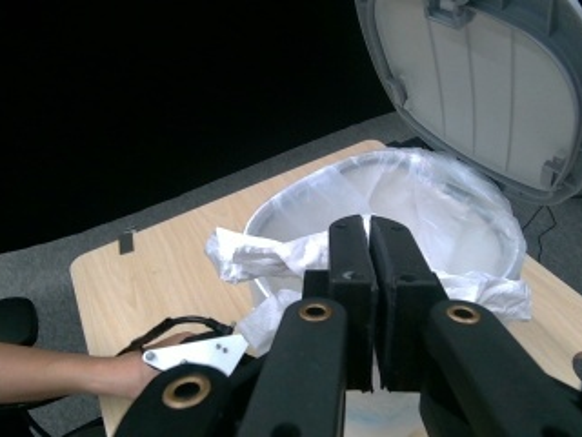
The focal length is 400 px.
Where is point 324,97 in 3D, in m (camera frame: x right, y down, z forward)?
(0.138, -0.484, 1.575)

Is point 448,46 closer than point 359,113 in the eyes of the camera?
Yes

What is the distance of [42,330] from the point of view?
1.358 m

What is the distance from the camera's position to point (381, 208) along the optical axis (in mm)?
398

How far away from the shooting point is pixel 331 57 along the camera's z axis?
1.476m

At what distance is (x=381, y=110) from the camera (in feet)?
5.800

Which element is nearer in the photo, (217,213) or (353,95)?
(217,213)

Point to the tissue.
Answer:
[257, 254]

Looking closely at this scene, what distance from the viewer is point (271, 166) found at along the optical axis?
5.361 ft

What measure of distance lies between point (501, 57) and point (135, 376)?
0.431m

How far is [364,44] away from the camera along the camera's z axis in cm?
151.6

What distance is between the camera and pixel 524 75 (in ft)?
0.710

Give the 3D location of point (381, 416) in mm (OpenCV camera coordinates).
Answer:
(68, 149, 293)

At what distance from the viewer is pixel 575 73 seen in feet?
0.595

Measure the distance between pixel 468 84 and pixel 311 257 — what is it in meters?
0.210

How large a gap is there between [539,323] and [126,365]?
50.3 centimetres

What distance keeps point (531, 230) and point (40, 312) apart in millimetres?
1814
